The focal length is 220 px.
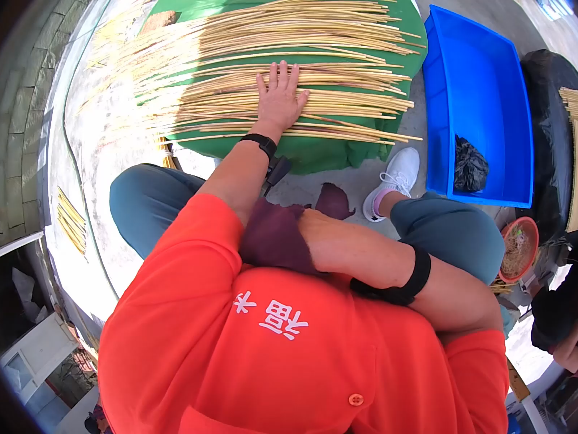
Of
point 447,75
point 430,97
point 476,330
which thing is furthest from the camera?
point 430,97

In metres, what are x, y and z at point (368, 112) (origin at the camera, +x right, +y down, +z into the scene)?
(0.168, -0.226, 0.420)

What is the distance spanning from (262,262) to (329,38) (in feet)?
1.632

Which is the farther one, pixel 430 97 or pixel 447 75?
pixel 430 97

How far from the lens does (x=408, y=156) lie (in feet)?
1.912

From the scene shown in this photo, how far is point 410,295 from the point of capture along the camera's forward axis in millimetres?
198

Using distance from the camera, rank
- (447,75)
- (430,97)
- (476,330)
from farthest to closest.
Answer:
(430,97) → (447,75) → (476,330)

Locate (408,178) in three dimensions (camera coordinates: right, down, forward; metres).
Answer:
(0.355, -0.114, 0.586)

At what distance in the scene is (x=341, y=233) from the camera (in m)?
0.205

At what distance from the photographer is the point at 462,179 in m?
0.523

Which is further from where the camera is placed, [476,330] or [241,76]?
[241,76]

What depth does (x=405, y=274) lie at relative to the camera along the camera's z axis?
0.190 meters

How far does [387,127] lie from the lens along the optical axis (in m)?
0.597

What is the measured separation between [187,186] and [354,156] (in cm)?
47.6

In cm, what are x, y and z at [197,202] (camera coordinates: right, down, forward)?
(-11.0, -1.7, 25.2)

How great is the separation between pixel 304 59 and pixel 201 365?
21.18 inches

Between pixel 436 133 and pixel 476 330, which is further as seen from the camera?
pixel 436 133

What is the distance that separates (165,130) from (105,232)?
0.849m

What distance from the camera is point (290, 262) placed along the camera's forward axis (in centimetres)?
22.2

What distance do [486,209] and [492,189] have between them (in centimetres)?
11.3

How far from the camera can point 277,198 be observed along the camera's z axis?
28.11 inches

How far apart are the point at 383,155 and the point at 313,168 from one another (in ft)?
0.737

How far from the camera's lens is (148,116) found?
475mm
